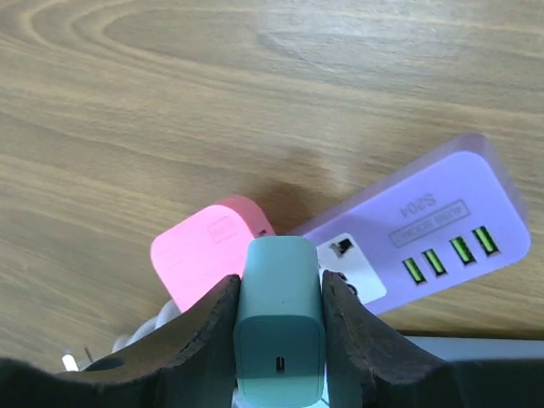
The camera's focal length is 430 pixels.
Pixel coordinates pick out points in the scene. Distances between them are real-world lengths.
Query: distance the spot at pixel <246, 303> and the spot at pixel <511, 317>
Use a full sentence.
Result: The spot at pixel <246, 303> and the spot at pixel <511, 317> sit about 13.8 centimetres from each other.
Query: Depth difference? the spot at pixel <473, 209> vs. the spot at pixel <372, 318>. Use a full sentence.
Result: The camera's distance to the spot at pixel <473, 209> is greater than its distance to the spot at pixel <372, 318> by 5.5 centimetres.
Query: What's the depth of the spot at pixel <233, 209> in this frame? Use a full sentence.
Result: The camera sees the spot at pixel <233, 209> at a depth of 19.1 centimetres.
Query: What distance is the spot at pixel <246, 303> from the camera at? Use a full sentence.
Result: Looking through the camera, the spot at pixel <246, 303> is about 12.7 centimetres away.
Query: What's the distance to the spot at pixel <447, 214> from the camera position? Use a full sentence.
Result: The z-distance from the camera to the spot at pixel <447, 214> is 15.8 centimetres.
